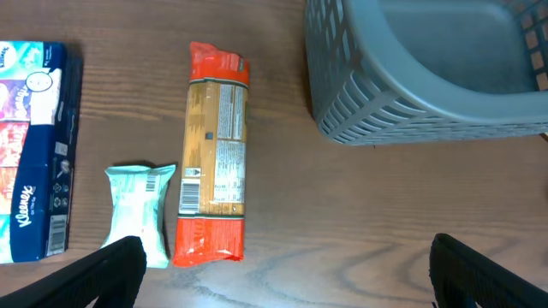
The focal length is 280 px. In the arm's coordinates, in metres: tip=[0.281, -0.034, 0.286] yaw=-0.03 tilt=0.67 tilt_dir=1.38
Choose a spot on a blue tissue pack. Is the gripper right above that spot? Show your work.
Blue tissue pack: pixel (34, 197)
Where the gripper would land: (248, 222)
Gap right in the picture: about -0.242 m
Gap up in the picture: about 0.029 m
Picture right, in the arm's axes = (cos(yaw), sin(yaw)) = (cos(-0.03), sin(-0.03)) = (1.000, -0.030)
Picture up, in the arm's axes = (-sin(yaw), cos(yaw)) = (0.030, 1.000)
Move = gap right * picture right + gap up * picture up = -0.242 * (1.000, -0.030) + 0.029 * (0.030, 1.000) = (-0.241, 0.036) m
New position = tip + move = (0.281, -0.034) + (-0.241, 0.036) = (0.040, 0.002) m
Distance to move = sqrt((-0.241)^2 + 0.036^2) = 0.244 m
Lined up (within 0.02 m)? 0.244 >= 0.02, so no
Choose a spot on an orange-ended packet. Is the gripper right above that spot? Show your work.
Orange-ended packet: pixel (216, 154)
Where the gripper would land: (248, 222)
Gap right in the picture: about -0.045 m
Gap up in the picture: about 0.087 m
Picture right, in the arm's axes = (cos(yaw), sin(yaw)) = (cos(-0.03), sin(-0.03)) = (1.000, -0.030)
Picture up, in the arm's axes = (-sin(yaw), cos(yaw)) = (0.030, 1.000)
Move = gap right * picture right + gap up * picture up = -0.045 * (1.000, -0.030) + 0.087 * (0.030, 1.000) = (-0.042, 0.088) m
New position = tip + move = (0.281, -0.034) + (-0.042, 0.088) = (0.239, 0.054) m
Distance to move = sqrt((-0.042)^2 + 0.088^2) = 0.098 m
Lined up (within 0.02 m)? 0.098 >= 0.02, so no
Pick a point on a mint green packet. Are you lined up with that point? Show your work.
Mint green packet: pixel (138, 209)
Where the gripper would land: (248, 222)
Gap right in the picture: about -0.135 m
Gap up in the picture: about 0.016 m
Picture right, in the arm's axes = (cos(yaw), sin(yaw)) = (cos(-0.03), sin(-0.03)) = (1.000, -0.030)
Picture up, in the arm's axes = (-sin(yaw), cos(yaw)) = (0.030, 1.000)
Move = gap right * picture right + gap up * picture up = -0.135 * (1.000, -0.030) + 0.016 * (0.030, 1.000) = (-0.135, 0.020) m
New position = tip + move = (0.281, -0.034) + (-0.135, 0.020) = (0.146, -0.014) m
Distance to move = sqrt((-0.135)^2 + 0.020^2) = 0.136 m
Lined up (within 0.02 m)? 0.136 >= 0.02, so no
